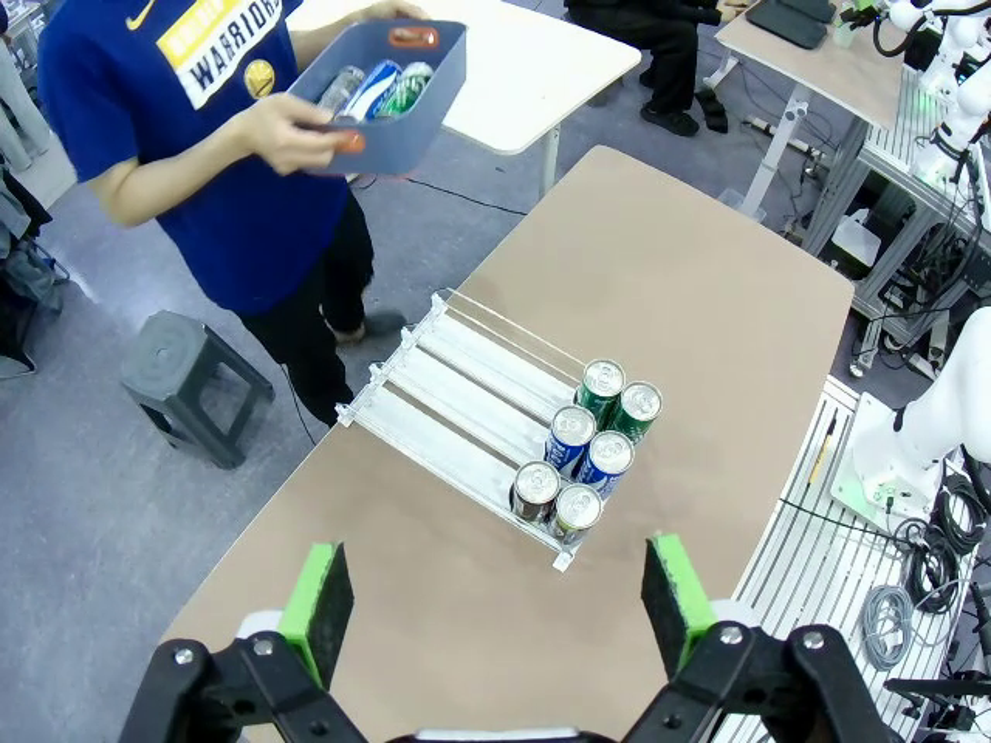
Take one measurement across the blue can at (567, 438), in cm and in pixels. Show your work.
True span: about 4.6 cm
Opposite edges: (550, 428), (585, 448)
Span in pixels = sqrt((585 - 550)^2 + (448 - 428)^2) = 40 px
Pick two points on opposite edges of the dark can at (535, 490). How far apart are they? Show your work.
True span: about 4.9 cm
Opposite edges: (512, 482), (553, 497)
Span in pixels = sqrt((553 - 512)^2 + (497 - 482)^2) = 44 px
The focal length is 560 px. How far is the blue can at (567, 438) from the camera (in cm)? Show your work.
Distance from the camera = focal length * true span / span in pixels = 560 * 4.6 / 40 = 64.4 cm
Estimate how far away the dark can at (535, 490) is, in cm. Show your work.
Distance from the camera = focal length * true span / span in pixels = 560 * 4.9 / 44 = 62.4 cm
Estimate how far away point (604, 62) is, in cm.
109.3
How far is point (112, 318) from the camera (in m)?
1.926
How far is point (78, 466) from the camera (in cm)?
165.4
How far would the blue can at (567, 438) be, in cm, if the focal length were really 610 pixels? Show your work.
Distance from the camera = focal length * true span / span in pixels = 610 * 4.6 / 40 = 70.2 cm
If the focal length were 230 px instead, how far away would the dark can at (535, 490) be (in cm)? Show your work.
Distance from the camera = focal length * true span / span in pixels = 230 * 4.9 / 44 = 25.6 cm
